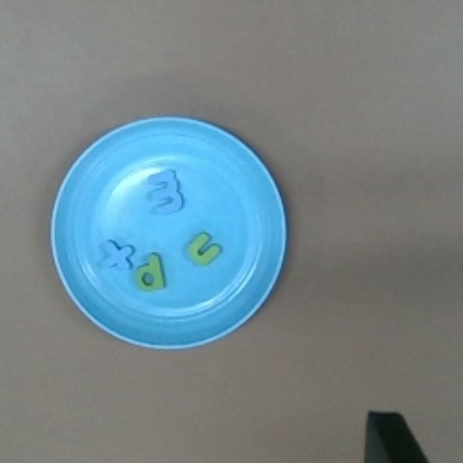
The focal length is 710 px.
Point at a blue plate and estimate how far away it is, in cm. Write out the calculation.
Location: (169, 213)
Edge pixels: (51, 233), (285, 233)
Apparent size = 285 − 51 = 234 px
Physical size ≈ 20.0 cm
Distance = focal length × physical size ÷ apparent size = 710 × 20.0 ÷ 234 = 60.7 cm
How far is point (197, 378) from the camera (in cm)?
63.8
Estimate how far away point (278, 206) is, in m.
0.596
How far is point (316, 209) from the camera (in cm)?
62.5
